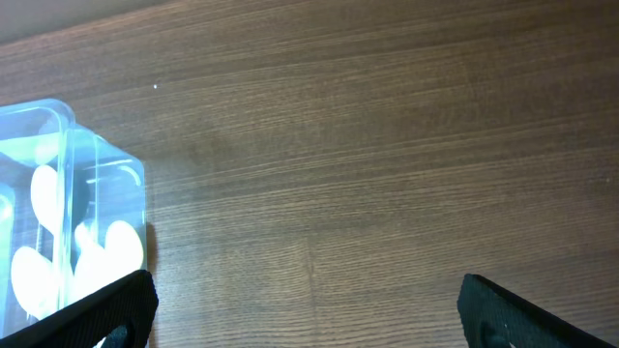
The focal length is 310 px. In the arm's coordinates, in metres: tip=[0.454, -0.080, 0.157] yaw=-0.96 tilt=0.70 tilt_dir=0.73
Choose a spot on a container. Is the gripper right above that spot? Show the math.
Container: at (72, 179)
Where the gripper would land: (326, 269)
Offset right in the image ≈ -0.163 m
Offset up in the image ≈ 0.057 m
Image right, in the arm's axes = (cos(yaw), sin(yaw)) = (cos(-0.96), sin(-0.96)) = (0.574, -0.819)
Image up, in the arm's axes = (-sin(yaw), cos(yaw)) = (0.819, 0.574)
Move = offset right × image right + offset up × image up = -0.163 × (0.574, -0.819) + 0.057 × (0.819, 0.574) = (-0.047, 0.166) m
Goal = tip + move = (0.454, -0.080) + (-0.047, 0.166) = (0.407, 0.086) m
Distance to move = √((-0.047)² + 0.166²) = 0.173 m
Lined up (within 0.02 m)? 0.173 ≥ 0.02, so no
